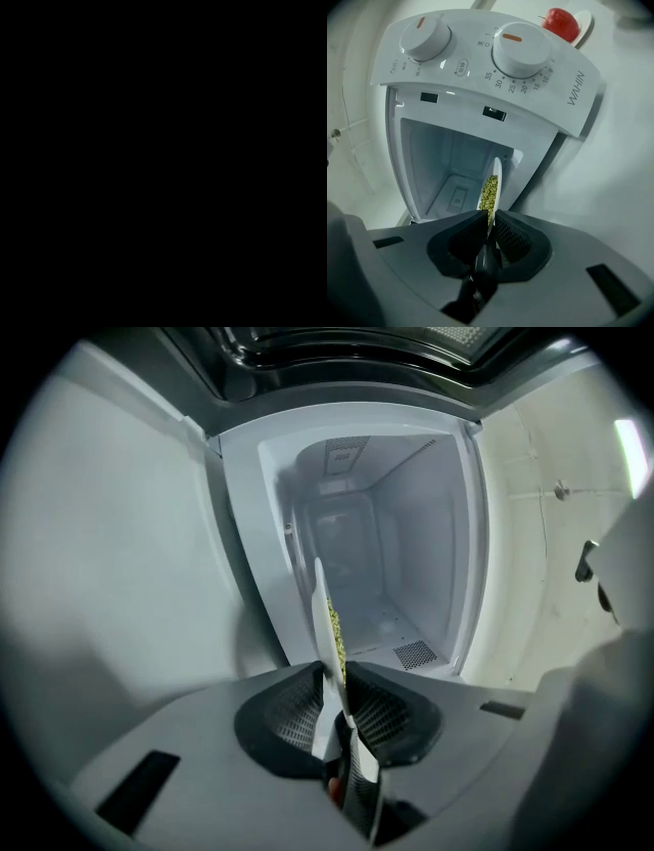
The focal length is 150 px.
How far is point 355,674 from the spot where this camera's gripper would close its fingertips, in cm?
2.6

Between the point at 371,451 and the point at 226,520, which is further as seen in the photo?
the point at 371,451

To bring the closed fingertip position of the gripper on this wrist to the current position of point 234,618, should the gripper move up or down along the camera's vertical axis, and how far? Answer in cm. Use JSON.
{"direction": "up", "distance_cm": 3.0}

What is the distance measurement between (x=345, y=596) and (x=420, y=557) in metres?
0.22

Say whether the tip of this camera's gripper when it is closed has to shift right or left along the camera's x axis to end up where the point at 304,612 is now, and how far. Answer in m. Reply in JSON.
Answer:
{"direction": "left", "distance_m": 0.030}

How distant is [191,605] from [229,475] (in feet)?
0.32

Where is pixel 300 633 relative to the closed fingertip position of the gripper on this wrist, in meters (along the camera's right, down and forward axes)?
(-0.034, -0.012, 0.029)

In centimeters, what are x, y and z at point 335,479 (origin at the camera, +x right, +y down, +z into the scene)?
(1.3, -22.2, 27.4)

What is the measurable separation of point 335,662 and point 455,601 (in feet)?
0.55

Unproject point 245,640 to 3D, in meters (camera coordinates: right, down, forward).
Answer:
(-0.069, 0.044, 0.116)

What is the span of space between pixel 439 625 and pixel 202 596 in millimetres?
274

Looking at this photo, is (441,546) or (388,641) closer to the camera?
(441,546)

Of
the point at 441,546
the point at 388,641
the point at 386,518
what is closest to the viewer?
the point at 441,546

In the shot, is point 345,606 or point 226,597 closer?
point 226,597

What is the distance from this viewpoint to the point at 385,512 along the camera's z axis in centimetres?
31.0

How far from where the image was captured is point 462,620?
153 millimetres

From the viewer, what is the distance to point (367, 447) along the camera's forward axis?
0.16 metres

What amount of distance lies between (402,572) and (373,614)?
11.4 centimetres

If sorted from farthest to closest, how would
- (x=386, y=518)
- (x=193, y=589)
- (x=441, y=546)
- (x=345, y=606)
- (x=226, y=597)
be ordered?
(x=345, y=606) → (x=386, y=518) → (x=441, y=546) → (x=226, y=597) → (x=193, y=589)

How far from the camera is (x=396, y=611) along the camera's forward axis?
1.076ft

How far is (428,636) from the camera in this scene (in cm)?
22.8

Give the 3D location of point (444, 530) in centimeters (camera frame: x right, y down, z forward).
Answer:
(13.6, -6.9, 15.2)

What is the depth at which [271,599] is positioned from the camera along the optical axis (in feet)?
0.41

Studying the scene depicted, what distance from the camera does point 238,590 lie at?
0.12m

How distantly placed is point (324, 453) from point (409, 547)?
0.668 feet

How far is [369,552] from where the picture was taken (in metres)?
0.38

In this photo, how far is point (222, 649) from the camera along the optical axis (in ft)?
0.29
